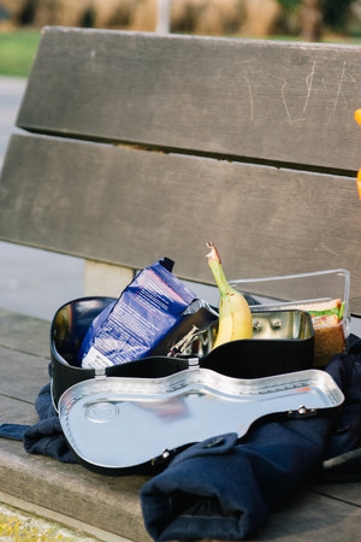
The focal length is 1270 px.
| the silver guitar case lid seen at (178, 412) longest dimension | 0.35 meters |
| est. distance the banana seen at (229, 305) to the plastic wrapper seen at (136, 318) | 0.13 meters |
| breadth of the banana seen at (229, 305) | 0.04 meters |
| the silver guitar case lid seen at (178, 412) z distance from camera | 1.58 meters |
